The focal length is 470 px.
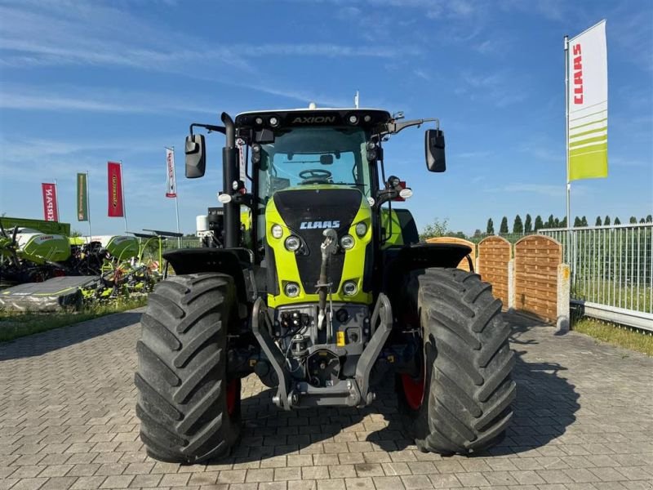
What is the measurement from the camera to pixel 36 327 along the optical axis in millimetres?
9188

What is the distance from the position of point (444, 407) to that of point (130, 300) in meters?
11.4

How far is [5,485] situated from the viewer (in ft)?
10.5

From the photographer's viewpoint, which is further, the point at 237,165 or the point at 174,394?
the point at 237,165

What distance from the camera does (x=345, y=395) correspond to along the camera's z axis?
3.07m

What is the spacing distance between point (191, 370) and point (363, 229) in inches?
60.5

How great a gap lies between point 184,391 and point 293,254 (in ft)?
3.83

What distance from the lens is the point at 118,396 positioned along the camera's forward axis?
17.1ft

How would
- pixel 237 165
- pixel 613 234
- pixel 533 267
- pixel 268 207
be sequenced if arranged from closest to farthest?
1. pixel 268 207
2. pixel 237 165
3. pixel 613 234
4. pixel 533 267

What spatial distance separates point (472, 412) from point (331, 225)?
156 centimetres

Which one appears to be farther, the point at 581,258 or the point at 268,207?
the point at 581,258

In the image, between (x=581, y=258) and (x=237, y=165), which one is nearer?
(x=237, y=165)

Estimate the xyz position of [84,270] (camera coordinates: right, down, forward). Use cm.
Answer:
(-857, 91, 1680)

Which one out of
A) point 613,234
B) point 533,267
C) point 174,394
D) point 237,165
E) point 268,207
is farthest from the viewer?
point 533,267

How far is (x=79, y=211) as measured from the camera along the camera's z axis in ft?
92.2

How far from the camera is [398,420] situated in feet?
13.8

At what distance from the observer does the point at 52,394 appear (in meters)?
5.33

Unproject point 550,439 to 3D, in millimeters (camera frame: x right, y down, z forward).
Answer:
(1794, 1559, 3797)

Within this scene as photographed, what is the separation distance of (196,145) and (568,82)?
8280 mm

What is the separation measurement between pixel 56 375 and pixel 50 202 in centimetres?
2555

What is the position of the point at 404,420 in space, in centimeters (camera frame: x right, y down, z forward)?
(63, 143, 386)

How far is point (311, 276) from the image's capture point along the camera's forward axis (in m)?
3.42

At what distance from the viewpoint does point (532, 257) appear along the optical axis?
959cm
